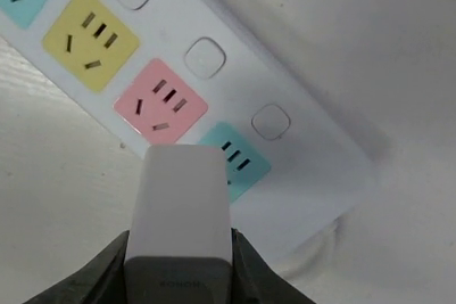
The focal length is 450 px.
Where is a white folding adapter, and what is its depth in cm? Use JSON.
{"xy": [177, 269], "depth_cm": 11.5}
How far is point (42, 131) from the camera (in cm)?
25.3
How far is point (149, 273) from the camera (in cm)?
11.6
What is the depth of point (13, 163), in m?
0.265
